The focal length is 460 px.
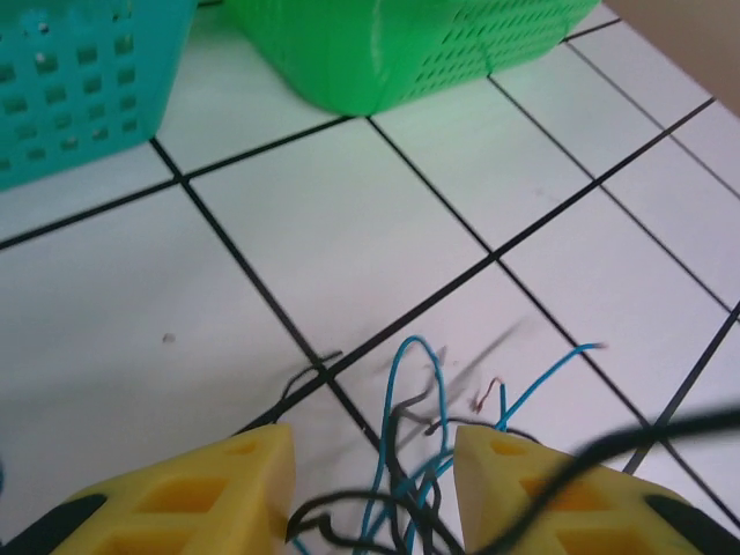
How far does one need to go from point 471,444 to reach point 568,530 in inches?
0.96

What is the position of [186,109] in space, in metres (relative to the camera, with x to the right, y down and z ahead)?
(-0.081, -0.077, 0.204)

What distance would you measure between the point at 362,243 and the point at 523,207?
0.094 m

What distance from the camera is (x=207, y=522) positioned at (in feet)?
0.195

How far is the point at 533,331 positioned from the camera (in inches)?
7.81

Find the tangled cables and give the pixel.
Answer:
(393, 379)

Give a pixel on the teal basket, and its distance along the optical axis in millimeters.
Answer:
[68, 81], 131 millimeters

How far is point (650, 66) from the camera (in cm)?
35.4

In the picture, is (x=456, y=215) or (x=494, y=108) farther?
(x=494, y=108)

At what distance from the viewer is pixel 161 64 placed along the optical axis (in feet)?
0.487

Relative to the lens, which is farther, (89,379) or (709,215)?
(709,215)

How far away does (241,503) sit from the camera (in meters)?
0.063

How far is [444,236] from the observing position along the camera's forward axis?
211 mm

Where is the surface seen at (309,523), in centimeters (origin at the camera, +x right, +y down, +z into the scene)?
(-1.8, 7.3, 13.7)

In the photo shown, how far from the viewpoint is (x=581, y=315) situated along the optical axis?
21.0cm

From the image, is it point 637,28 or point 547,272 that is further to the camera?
point 637,28

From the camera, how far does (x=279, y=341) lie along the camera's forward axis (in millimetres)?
165

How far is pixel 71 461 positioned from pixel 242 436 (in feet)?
0.263

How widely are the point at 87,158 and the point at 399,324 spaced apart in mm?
134
